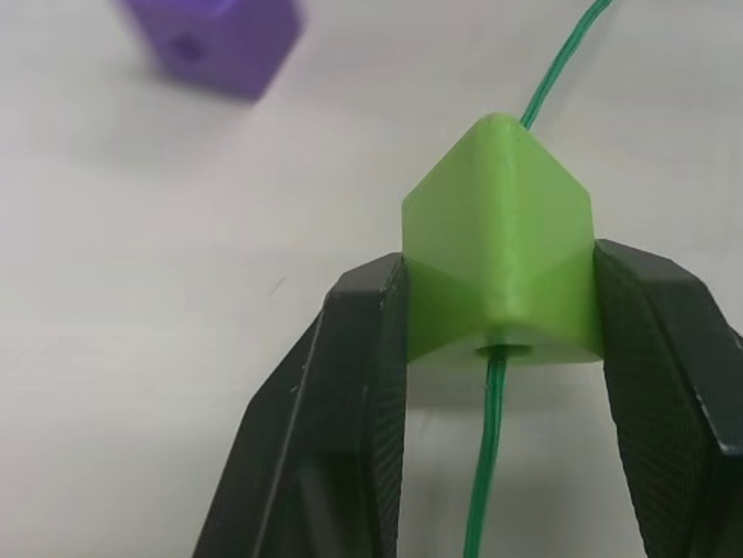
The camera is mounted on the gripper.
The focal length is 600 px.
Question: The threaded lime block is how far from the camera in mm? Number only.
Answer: 79

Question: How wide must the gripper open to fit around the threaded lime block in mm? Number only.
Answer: 31

